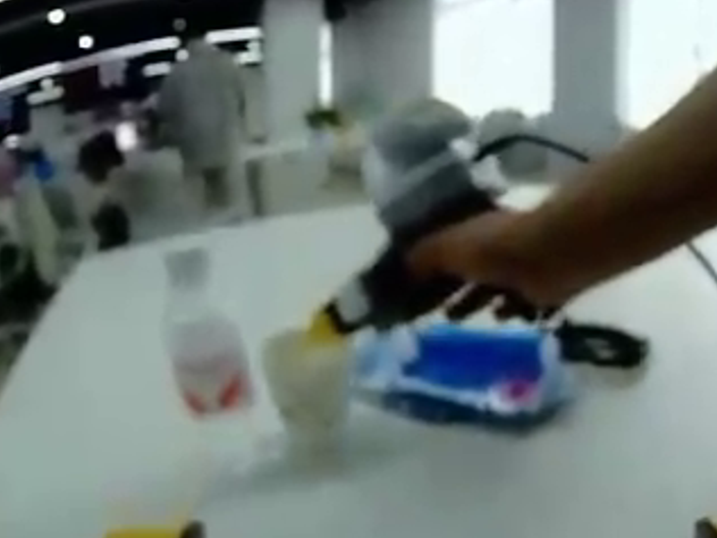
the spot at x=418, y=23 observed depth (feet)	16
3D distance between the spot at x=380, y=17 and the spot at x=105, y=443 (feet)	20
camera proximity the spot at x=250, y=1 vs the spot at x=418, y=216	spot at x=418, y=216
